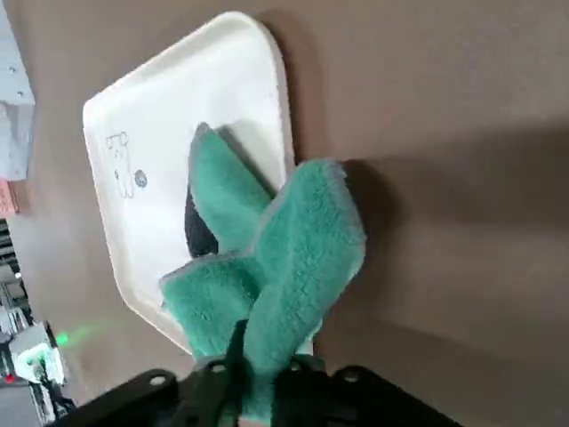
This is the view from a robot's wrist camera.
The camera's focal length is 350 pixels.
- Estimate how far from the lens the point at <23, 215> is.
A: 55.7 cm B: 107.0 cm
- B
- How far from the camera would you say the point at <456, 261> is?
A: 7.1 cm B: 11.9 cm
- B
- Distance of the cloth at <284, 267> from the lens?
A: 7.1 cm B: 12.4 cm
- B
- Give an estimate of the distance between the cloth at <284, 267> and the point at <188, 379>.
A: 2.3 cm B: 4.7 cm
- B
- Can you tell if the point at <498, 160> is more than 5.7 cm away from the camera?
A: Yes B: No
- A
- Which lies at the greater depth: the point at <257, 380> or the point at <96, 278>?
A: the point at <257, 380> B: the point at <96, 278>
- B
